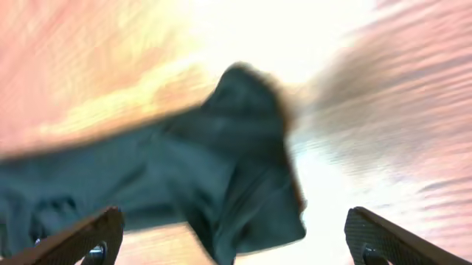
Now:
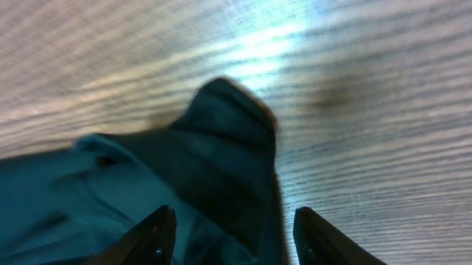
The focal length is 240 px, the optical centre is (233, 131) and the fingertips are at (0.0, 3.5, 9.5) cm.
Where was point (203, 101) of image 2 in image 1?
[225, 82]
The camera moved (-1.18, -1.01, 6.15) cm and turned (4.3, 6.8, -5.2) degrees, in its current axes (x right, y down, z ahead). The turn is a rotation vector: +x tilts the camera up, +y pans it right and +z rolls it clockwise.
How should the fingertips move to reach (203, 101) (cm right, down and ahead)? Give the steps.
In image 1: (225, 82)
Lens distortion: small
With the camera's turn undone = (225, 82) rotated by (-4.3, -6.8, 5.2) degrees = (200, 98)
Parallax in x = 200 − 203 = -3 px, too small to triangulate
Depth ≈ 14.0 cm
Right of the camera = (x − centre x) × depth ÷ focal length = (203 − 233) × 14.0 ÷ 240 = -1.8 cm
Down from the camera = (y − centre y) × depth ÷ focal length = (101 − 131) × 14.0 ÷ 240 = -1.8 cm
Offset = (right, down, depth) − fingertips = (-1.8, -1.8, 14.0) − (0.0, 3.5, 9.5) = (-1.8, -5.3, 4.5) cm
Between the fingers? no
